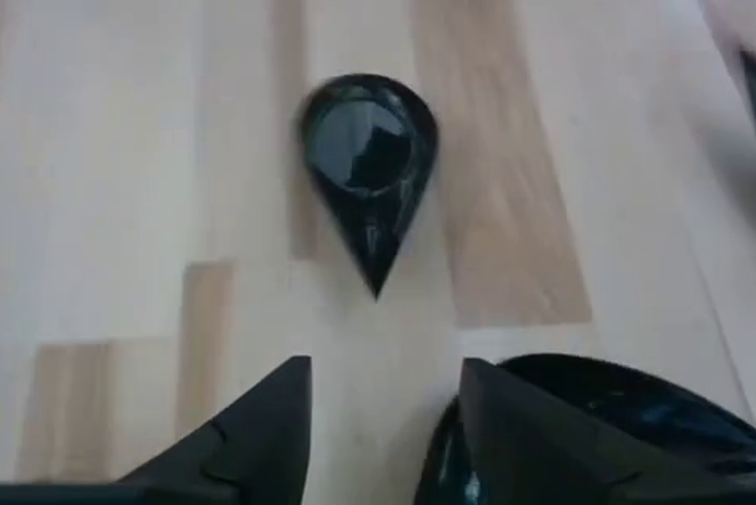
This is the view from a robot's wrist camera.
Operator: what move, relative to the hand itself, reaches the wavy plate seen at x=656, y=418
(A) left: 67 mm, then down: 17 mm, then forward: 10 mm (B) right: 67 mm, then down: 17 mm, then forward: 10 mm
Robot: B
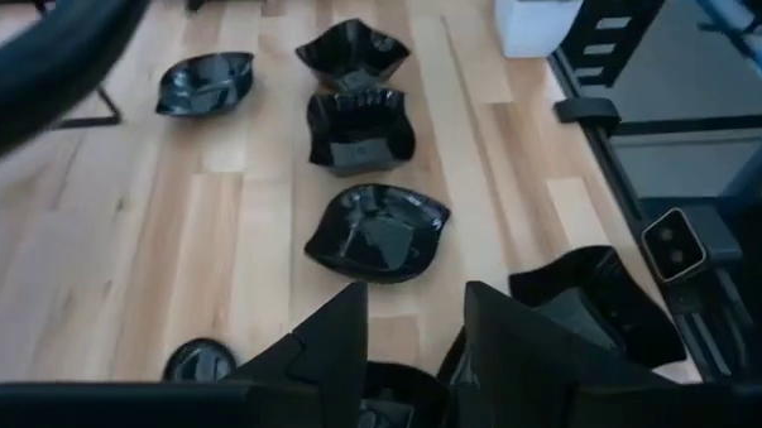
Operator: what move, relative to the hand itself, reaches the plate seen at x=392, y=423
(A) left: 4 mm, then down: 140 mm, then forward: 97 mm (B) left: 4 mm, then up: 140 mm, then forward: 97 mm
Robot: A
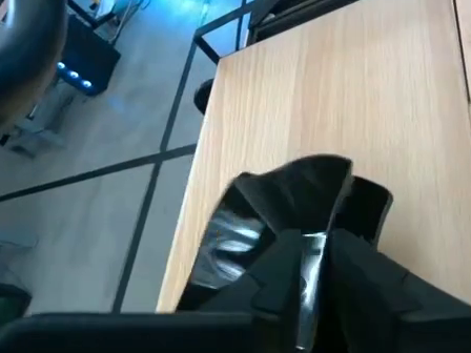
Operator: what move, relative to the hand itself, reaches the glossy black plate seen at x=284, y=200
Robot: Left: 11 mm, then up: 6 mm, then forward: 25 mm
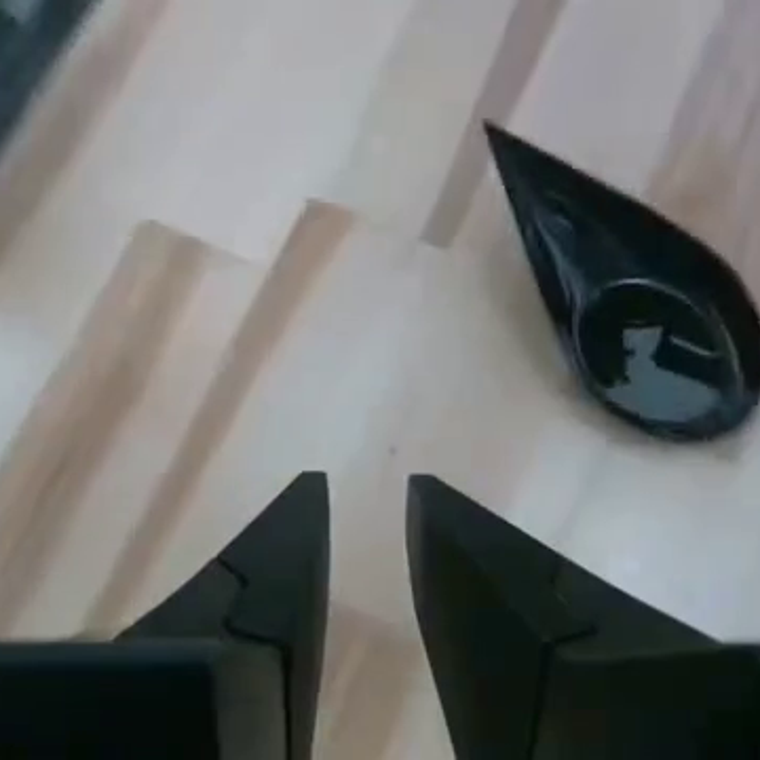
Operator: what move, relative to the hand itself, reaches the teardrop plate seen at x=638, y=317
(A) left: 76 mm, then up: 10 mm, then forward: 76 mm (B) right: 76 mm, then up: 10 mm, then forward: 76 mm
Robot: B
